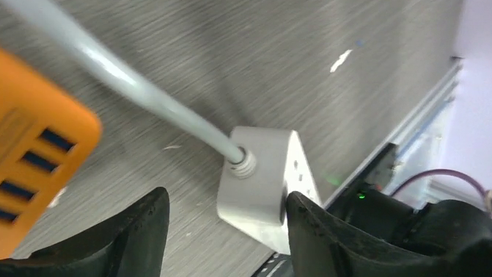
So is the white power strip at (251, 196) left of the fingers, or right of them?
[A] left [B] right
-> [B]
